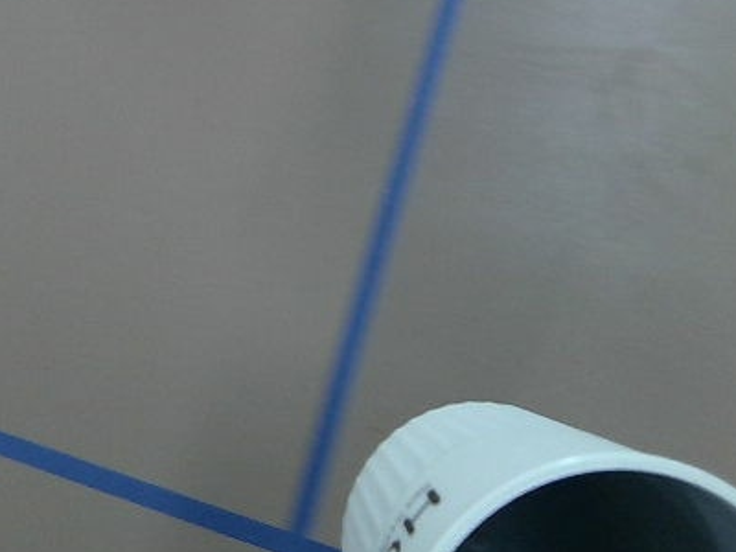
How far from the camera would you say the surface at (703, 4) is? about 15.8 in
How far from the camera would you say the surface at (499, 488) is? about 6.7 in
Checking: how far is the surface at (287, 494) from my camera right now? about 14.4 in
what is distance of the surface at (122, 536) to the camera about 14.4 in
What's the depth of the surface at (335, 435) in this frame? about 14.6 in
Estimate, in the real 3D scene, the distance from the surface at (306, 59) to the surface at (644, 269). about 7.2 in
